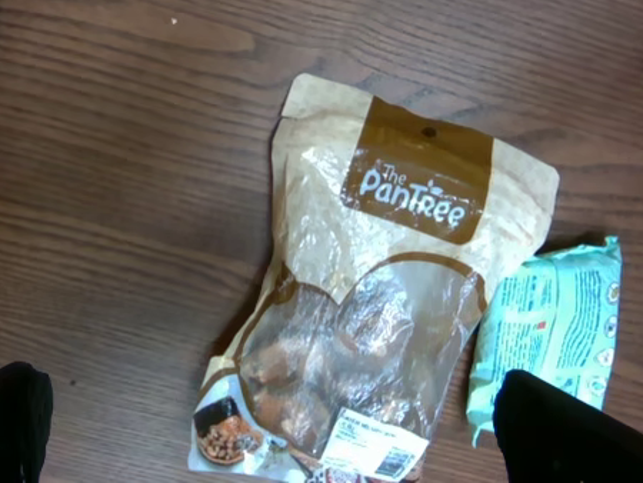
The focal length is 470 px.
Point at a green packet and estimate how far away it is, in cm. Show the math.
Position in the image: (549, 323)
Opposite edges: (479, 333), (613, 348)
Span in pixels = √((613 − 479)² + (348 − 333)²) = 135 px
True span ≈ 7.6 cm
Distance from the camera = focal length × true span / span in pixels = 470 × 7.6 / 135 = 26.5 cm
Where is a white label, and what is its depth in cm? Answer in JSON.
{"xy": [375, 449], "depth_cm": 24.9}
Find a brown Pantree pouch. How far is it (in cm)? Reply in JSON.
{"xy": [413, 203], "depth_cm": 23.5}
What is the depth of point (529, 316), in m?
0.254
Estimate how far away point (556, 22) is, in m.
0.256
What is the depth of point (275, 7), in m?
0.248
